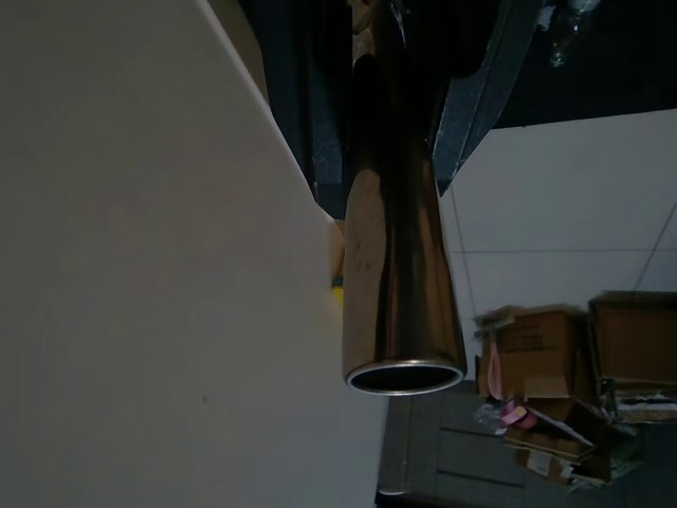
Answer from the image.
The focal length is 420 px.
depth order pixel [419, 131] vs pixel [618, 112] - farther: pixel [618, 112]
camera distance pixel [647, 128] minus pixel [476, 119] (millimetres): 846
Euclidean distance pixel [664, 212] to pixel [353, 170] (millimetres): 1375
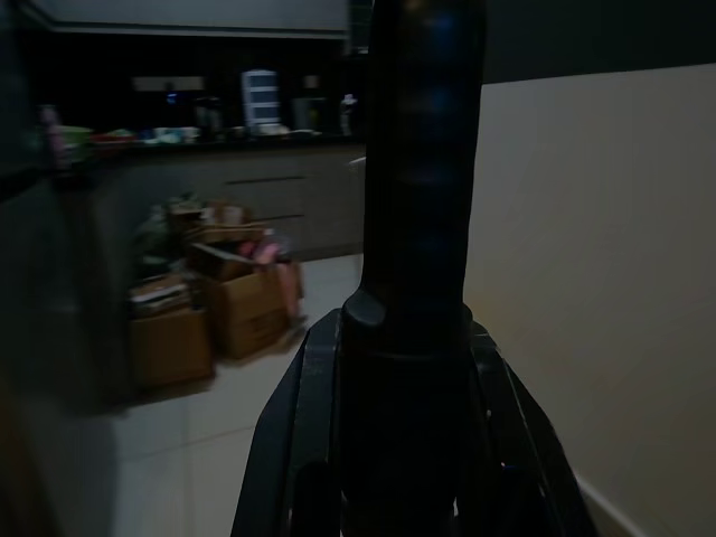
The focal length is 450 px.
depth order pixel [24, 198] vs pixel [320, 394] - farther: pixel [24, 198]
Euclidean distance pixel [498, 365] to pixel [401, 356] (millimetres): 19
